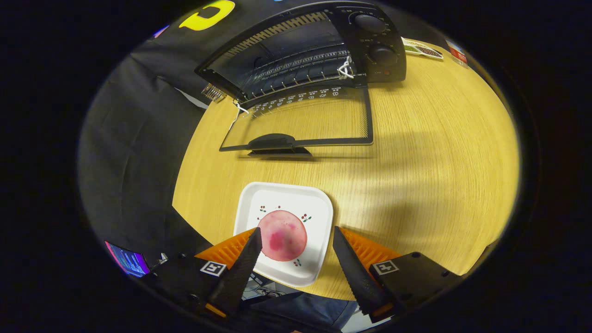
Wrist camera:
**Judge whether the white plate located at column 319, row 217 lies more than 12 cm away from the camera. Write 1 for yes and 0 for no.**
1

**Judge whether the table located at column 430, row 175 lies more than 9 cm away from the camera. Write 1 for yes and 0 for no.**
1

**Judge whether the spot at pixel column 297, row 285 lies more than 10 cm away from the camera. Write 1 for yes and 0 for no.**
1

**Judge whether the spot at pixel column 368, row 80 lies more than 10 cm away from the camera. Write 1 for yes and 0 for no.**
1

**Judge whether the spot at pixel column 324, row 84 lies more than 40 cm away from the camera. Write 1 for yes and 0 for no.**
0

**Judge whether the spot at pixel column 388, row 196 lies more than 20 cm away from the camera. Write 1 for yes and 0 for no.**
0

